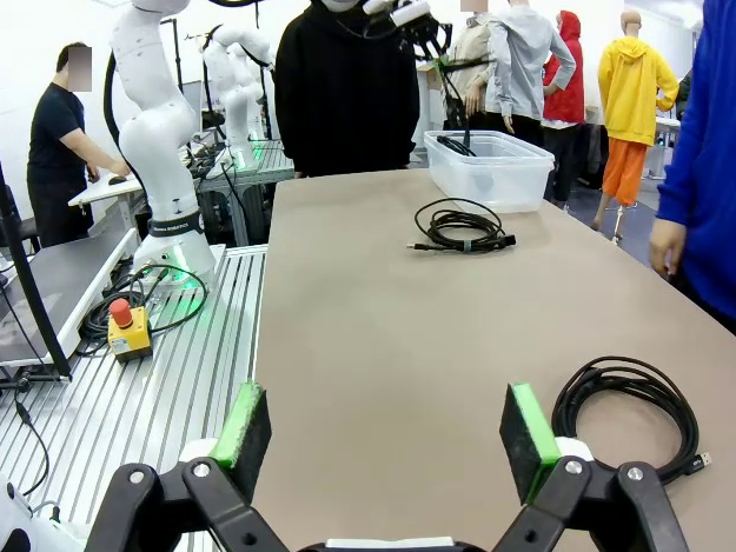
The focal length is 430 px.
How far back from the lens is the spot at pixel x=127, y=294?
The spot at pixel x=127, y=294 lies at roughly 32.6in from the camera.
How far back from the lens is the spot at pixel x=383, y=533?
The spot at pixel x=383, y=533 lies at roughly 10.3in from the camera.
How far back from the lens is the spot at pixel x=229, y=343?
The spot at pixel x=229, y=343 lies at roughly 28.6in from the camera.
How far back from the lens is the spot at pixel x=63, y=33?
The spot at pixel x=63, y=33 lies at roughly 90.7in from the camera.
